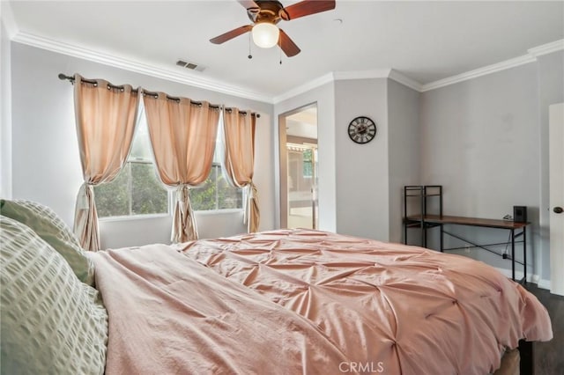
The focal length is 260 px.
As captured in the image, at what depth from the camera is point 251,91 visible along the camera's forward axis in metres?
4.35

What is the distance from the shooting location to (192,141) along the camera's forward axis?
12.1 ft

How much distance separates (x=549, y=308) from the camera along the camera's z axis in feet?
8.17

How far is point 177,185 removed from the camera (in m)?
3.51

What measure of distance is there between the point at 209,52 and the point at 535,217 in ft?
14.4

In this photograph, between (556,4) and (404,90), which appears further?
(404,90)

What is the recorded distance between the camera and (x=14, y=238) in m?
0.66

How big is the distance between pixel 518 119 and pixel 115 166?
4995mm

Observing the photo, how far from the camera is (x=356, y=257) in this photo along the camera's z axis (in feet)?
5.01

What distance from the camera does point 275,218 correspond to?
468 centimetres

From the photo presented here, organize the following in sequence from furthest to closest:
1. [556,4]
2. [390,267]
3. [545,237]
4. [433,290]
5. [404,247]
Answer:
[545,237], [556,4], [404,247], [390,267], [433,290]

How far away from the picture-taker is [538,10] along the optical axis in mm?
2385

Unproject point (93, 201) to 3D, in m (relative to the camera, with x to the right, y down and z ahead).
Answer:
(-2.10, 0.15, 2.90)

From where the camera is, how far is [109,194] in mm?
3164

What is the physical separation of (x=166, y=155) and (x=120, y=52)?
1273 mm

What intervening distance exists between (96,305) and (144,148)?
2.90 m

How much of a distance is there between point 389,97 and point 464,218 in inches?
77.8

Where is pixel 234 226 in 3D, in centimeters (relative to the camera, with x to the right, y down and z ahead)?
(-75, 63, 417)

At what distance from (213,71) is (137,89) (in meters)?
0.99

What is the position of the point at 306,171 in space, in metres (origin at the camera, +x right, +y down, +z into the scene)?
(0.56, -0.38, 6.06)

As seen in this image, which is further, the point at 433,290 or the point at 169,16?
the point at 169,16

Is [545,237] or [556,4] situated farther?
[545,237]

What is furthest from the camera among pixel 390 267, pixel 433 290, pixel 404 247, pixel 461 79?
pixel 461 79
